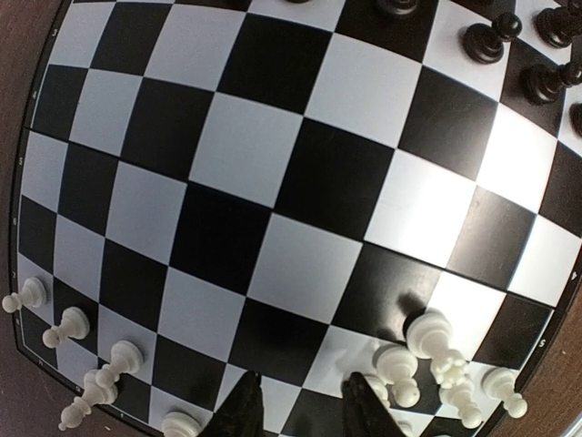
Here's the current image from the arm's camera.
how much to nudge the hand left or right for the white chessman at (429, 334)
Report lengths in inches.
right by 1.7 inches
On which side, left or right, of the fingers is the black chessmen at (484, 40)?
right
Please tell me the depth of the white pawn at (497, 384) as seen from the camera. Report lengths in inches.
3.9 inches
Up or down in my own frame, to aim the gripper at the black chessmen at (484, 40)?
up
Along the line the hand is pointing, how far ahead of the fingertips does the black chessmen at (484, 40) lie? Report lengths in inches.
1.3 inches
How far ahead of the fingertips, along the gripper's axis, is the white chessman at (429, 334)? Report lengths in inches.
0.3 inches
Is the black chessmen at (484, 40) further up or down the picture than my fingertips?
up
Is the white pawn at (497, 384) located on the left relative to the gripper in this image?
no
